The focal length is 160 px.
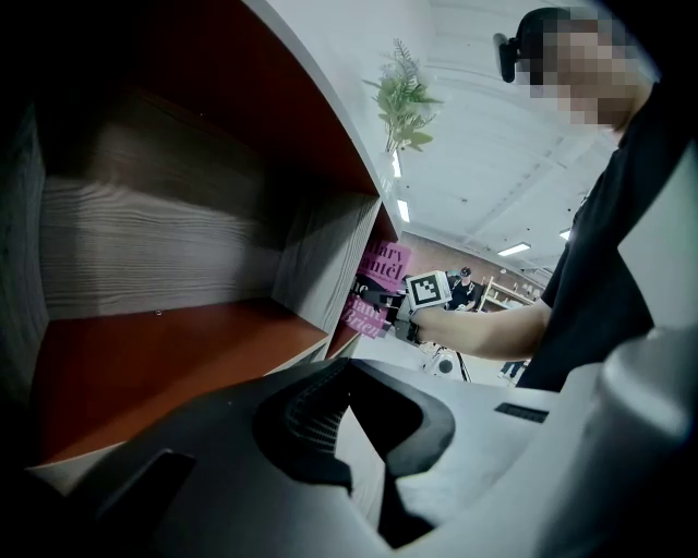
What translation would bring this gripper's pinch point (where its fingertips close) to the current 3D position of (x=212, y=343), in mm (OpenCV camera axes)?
(-139, 9, 15)

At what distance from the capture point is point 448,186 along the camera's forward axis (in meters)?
2.25

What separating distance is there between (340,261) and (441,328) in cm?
24.3

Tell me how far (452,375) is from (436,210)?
312.3 cm

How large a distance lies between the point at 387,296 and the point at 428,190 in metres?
3.09

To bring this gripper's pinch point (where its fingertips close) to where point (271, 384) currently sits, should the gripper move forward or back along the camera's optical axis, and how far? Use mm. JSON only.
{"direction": "back", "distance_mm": 41}

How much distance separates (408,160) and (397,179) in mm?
597

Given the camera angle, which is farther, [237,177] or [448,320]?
[448,320]

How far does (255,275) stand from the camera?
0.744ft

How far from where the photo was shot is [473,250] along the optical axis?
3.55 m

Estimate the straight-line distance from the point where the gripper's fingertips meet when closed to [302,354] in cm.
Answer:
9.2

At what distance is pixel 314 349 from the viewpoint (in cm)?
19.4

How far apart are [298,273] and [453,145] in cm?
238.4

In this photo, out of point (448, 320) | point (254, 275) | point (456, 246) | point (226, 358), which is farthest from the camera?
point (456, 246)

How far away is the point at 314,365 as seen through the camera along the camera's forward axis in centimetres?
9.4

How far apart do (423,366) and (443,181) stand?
2888mm

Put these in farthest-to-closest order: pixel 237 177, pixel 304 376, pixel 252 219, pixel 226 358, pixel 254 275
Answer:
pixel 254 275, pixel 252 219, pixel 237 177, pixel 226 358, pixel 304 376

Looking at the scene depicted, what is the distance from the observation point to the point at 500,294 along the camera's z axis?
130.82 inches

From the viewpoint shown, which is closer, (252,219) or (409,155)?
(252,219)

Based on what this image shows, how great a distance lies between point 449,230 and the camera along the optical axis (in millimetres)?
3732

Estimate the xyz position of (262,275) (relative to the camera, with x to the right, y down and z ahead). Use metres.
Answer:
(-0.134, -0.006, 0.237)

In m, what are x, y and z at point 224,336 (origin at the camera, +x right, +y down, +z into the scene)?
(-0.129, 0.060, 0.142)

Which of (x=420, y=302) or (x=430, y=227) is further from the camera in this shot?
(x=430, y=227)

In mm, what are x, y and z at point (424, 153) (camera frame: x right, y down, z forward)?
(1016, -1700, 1793)

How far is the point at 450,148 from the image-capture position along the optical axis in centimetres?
151.2

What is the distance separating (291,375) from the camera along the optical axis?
0.08 metres

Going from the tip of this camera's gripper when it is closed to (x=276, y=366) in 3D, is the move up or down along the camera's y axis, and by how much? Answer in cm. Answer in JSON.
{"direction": "down", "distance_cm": 2.9}
